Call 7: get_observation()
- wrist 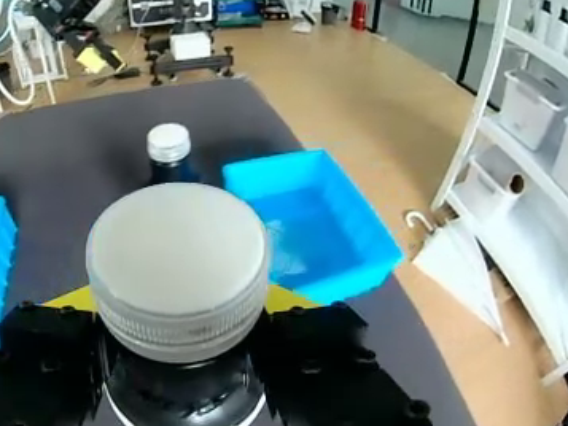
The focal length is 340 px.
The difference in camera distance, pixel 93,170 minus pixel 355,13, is -3.365 m.
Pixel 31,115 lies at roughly 0.618 m from the camera.
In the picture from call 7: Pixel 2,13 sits 0.356 m from the camera.
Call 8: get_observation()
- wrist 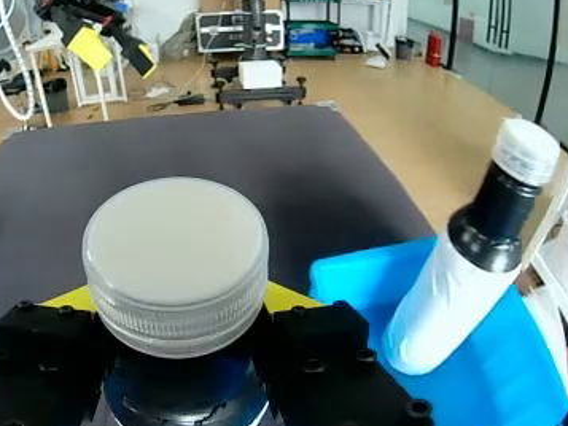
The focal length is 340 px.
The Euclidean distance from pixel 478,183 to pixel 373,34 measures 3.053 m.
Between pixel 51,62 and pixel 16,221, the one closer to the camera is pixel 16,221.
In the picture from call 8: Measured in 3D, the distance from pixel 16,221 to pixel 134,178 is 0.177 m.
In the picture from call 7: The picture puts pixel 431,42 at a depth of 3.243 m.
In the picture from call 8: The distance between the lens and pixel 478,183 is 1.885 m.
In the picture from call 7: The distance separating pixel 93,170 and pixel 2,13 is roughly 0.356 m.
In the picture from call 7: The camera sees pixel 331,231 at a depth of 0.504 m.
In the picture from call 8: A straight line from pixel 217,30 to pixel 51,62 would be 2.156 m long.
